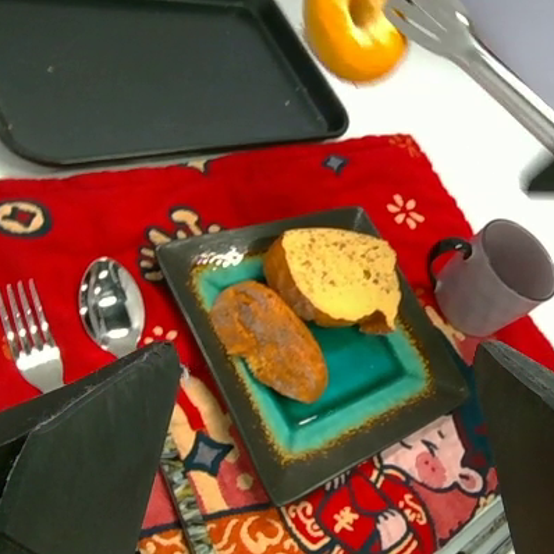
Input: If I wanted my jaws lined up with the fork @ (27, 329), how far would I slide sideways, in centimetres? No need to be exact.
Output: Left by 19 cm
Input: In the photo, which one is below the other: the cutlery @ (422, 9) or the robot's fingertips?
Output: The robot's fingertips
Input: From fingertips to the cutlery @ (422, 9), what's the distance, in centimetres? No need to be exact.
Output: 32 cm
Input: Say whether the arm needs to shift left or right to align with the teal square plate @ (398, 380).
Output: Right
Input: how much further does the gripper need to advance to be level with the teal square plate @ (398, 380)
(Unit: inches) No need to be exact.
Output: 6 in
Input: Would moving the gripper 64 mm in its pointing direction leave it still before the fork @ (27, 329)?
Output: Yes
